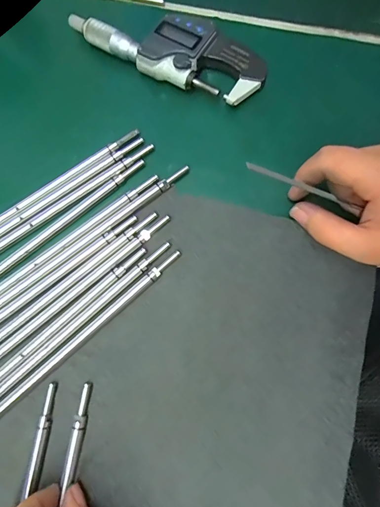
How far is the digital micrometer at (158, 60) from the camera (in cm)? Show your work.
Edges: (69, 15), (264, 81)
Physical size ≈ 16.1 cm
Size in the image = sqrt((264 - 69)^2 + (81 - 15)^2) = 206 px
Focal length ≈ 330 px
Depth = focal length * physical size / size in the image = 330 * 16.1 / 206 = 25.8 cm
